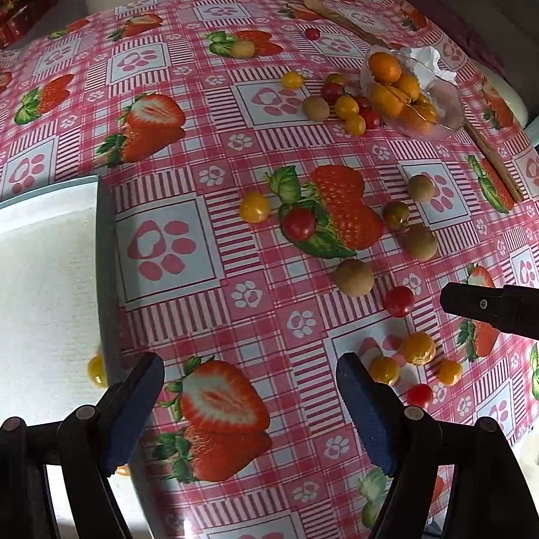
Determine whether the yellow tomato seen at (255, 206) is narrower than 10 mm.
no
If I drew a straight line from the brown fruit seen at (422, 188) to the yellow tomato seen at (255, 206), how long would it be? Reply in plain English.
I get 145 mm.
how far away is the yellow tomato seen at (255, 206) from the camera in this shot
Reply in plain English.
I'd estimate 181 mm.
